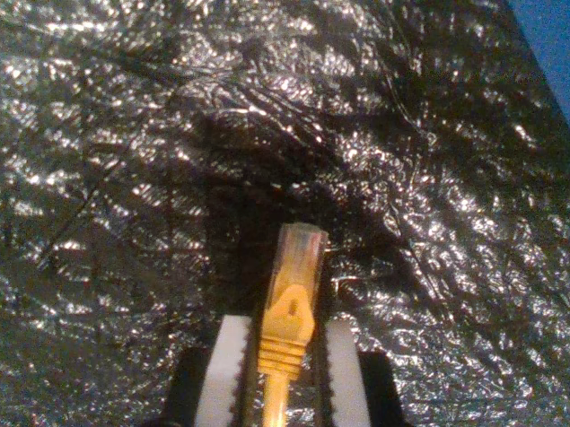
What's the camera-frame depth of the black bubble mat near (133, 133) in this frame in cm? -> 12.6 centimeters
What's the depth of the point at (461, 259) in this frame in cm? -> 15.6 centimeters
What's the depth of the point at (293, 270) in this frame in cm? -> 12.8 centimeters
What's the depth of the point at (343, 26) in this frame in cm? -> 12.7 centimeters
